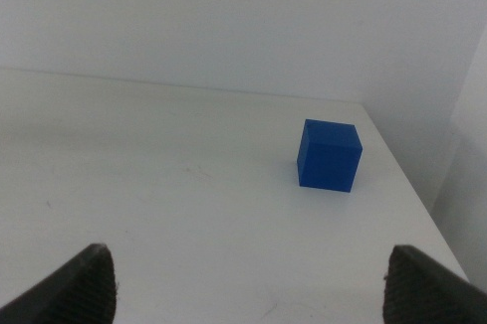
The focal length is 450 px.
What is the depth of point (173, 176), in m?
0.443
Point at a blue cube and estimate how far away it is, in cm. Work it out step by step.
Pixel: (327, 154)
Endpoints: (325, 189), (333, 122)
Size in pixels = sqrt((333 - 325)**2 + (189 - 122)**2) = 67 px
Real size ~ 7.0 cm
Depth = focal length * real size / size in pixels = 450 * 7.0 / 67 = 47.0 cm
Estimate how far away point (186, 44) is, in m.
0.627
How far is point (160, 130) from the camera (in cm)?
52.1
